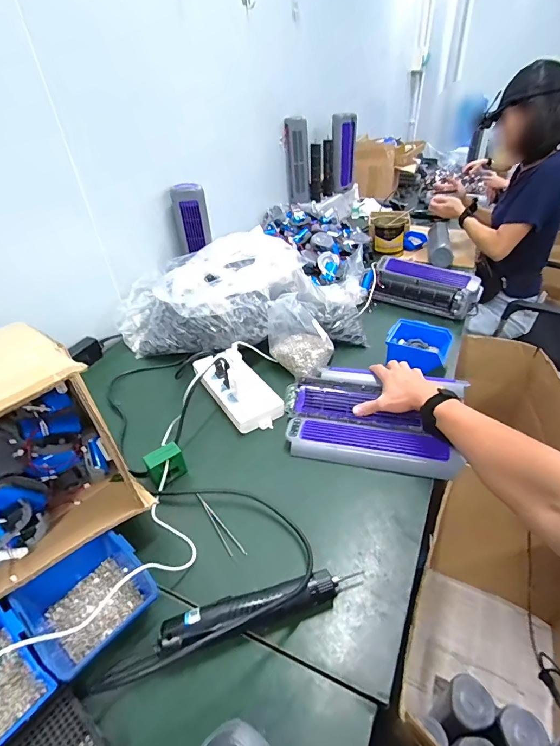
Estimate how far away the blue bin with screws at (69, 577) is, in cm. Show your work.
Opposite edges: (30, 650), (148, 571)
True size across the view: about 16.7 cm
Size in the image = sqrt((148 - 30)^2 + (650 - 571)^2) = 142 px
Focal length: about 370 px
Distance from the camera = focal length * true size / size in the image = 370 * 16.7 / 142 = 43.5 cm
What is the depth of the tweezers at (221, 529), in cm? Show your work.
Opposite edges: (200, 495), (242, 553)
True size across the view: about 10.3 cm
Size in the image = sqrt((242 - 200)^2 + (553 - 495)^2) = 72 px
Distance from the camera = focal length * true size / size in the image = 370 * 10.3 / 72 = 52.9 cm
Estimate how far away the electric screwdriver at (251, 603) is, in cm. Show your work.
Opposite edges: (159, 632), (363, 574)
True size across the view: about 25.1 cm
Size in the image = sqrt((363 - 159)^2 + (632 - 574)^2) = 212 px
Distance from the camera = focal length * true size / size in the image = 370 * 25.1 / 212 = 43.8 cm
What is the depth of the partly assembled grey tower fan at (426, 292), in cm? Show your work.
Opposite edges: (376, 278), (478, 300)
True size across the view: about 31.1 cm
Size in the image = sqrt((478 - 376)^2 + (300 - 278)^2) = 104 px
Distance from the camera = focal length * true size / size in the image = 370 * 31.1 / 104 = 110.6 cm
